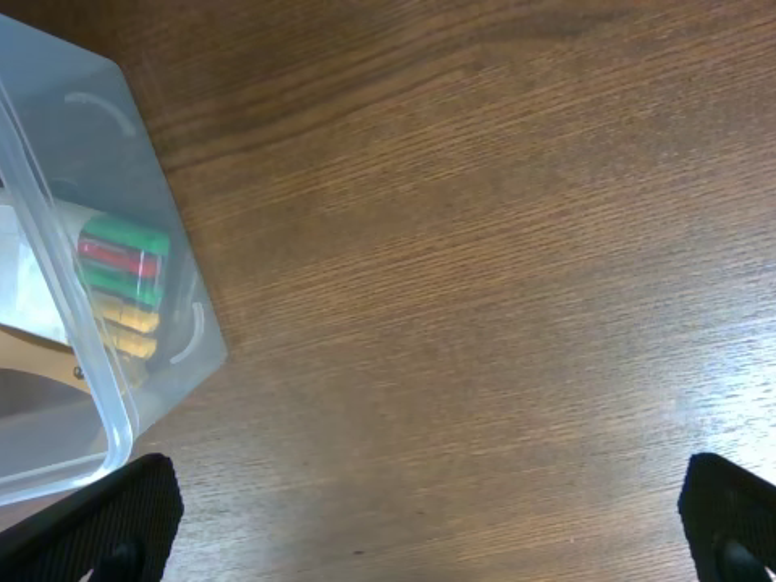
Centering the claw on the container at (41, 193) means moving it 130 mm to the left and 28 mm up.
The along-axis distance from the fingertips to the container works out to 101 mm.
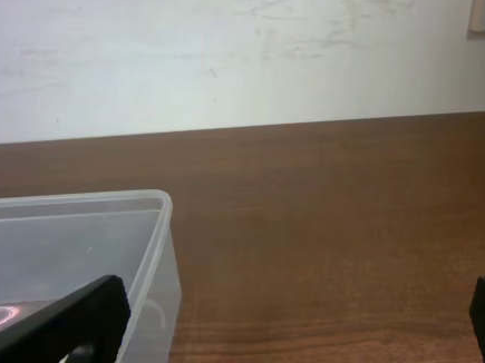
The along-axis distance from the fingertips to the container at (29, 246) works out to 158 mm.
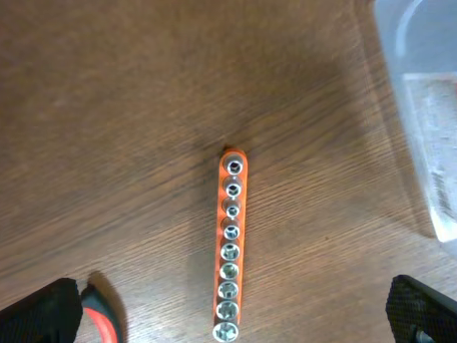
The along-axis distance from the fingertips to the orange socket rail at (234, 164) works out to 98 mm.
